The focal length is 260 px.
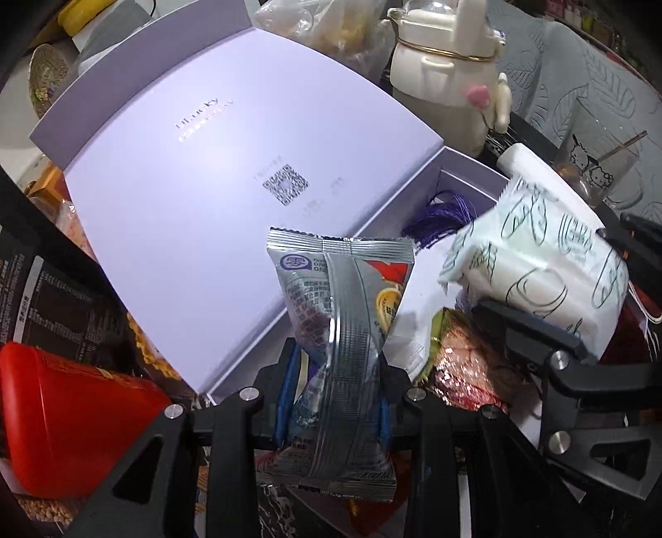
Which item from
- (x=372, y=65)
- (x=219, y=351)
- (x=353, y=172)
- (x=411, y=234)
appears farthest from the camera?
(x=372, y=65)

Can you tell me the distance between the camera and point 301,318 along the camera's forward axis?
0.288 feet

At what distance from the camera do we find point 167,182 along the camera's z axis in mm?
120

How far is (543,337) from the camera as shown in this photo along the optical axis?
6.5cm

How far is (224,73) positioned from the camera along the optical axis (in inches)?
5.24

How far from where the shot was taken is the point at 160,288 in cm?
11.4

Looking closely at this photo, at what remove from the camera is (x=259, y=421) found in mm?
68

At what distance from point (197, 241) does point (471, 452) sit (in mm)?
152

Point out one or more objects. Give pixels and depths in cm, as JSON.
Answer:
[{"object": "open lilac box", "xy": [232, 174], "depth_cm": 12.6}]

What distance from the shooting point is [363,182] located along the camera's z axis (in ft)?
0.449

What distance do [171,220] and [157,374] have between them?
134mm

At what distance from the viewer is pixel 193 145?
12.5 cm

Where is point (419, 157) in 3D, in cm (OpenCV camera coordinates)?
(5.9, -8.0, 14.6)

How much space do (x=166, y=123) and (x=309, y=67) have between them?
11.3 centimetres

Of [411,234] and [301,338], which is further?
[411,234]

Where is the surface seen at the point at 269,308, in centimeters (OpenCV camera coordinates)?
(-3.0, 1.4, 12.2)

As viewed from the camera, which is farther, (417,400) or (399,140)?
(399,140)

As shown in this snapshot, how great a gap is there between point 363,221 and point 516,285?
0.279 feet
